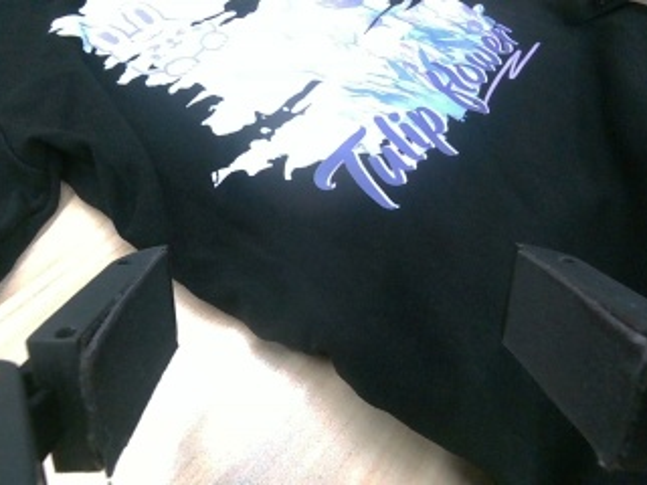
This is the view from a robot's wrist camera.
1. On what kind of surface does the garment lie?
A light, wood-like surface
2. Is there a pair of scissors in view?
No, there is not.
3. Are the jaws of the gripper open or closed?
The jaws of the gripper are open.
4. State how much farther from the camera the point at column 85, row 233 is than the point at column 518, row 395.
Just about 3.3 centimeters.
